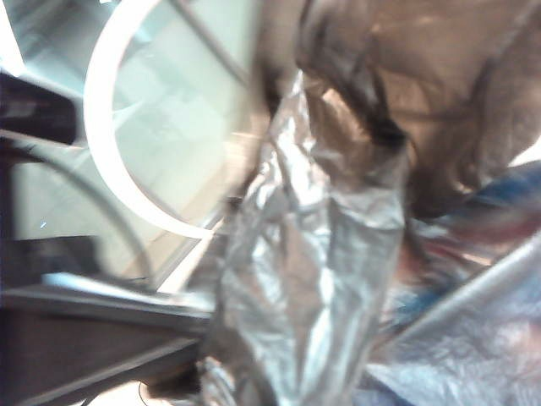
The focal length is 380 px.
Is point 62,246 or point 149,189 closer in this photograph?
point 62,246

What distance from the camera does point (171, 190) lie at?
9.194 feet

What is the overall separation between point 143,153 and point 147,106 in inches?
12.42

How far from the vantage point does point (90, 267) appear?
0.496 ft

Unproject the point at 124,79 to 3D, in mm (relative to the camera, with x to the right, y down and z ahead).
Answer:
(-983, -795, 2521)

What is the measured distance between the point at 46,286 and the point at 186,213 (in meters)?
2.828

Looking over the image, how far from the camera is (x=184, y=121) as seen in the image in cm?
272.9

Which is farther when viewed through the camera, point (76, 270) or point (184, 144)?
point (184, 144)

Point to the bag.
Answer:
(313,245)

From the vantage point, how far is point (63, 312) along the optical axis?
0.117m

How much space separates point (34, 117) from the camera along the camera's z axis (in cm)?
15.3

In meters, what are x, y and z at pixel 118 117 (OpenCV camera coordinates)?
(-1.033, -0.559, 2.547)

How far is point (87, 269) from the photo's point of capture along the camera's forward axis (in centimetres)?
14.9

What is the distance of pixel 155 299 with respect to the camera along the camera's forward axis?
11.7cm

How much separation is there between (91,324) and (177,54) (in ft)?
9.047

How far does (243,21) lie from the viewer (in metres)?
2.703

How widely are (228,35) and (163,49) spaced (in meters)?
0.460
